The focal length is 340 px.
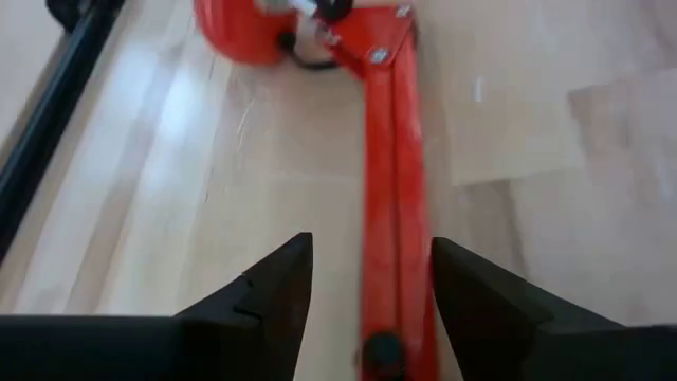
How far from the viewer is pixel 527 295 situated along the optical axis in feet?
0.220

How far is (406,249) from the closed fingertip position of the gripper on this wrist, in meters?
0.011

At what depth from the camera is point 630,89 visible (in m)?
0.122

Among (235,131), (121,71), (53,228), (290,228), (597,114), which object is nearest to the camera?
(597,114)

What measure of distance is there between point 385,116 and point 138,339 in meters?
0.117

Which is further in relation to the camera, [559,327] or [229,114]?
[229,114]

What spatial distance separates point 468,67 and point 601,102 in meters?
0.055

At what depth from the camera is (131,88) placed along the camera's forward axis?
27.9 cm

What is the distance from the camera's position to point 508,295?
2.64 inches

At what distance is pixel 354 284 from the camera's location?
0.134 metres

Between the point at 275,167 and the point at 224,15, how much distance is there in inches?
3.27

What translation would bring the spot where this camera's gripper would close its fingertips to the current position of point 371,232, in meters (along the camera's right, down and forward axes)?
(0.000, -0.006, 0.008)

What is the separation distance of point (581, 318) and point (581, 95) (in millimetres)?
104

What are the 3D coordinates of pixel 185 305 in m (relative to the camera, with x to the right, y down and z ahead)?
(-0.075, 0.054, 0.165)

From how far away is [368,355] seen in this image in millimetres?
99

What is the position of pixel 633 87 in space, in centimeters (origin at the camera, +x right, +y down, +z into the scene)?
(10.5, -3.9, 12.2)

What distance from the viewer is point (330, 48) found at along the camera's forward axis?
163mm

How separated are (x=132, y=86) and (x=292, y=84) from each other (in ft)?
0.545

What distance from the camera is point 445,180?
0.441 ft

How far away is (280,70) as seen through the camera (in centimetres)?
21.0

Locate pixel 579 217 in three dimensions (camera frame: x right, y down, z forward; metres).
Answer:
(0.077, 0.008, 0.110)

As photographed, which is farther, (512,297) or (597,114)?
(597,114)

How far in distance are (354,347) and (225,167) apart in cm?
12.0

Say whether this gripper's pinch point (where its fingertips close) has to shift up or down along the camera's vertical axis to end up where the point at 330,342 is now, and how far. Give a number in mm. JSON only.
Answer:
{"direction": "down", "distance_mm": 37}

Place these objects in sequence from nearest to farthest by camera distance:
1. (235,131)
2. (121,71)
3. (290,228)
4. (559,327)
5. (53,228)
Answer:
1. (559,327)
2. (290,228)
3. (235,131)
4. (53,228)
5. (121,71)

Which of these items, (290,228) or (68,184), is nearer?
(290,228)

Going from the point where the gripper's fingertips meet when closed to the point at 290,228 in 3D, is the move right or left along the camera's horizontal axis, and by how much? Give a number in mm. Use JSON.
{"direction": "left", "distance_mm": 34}
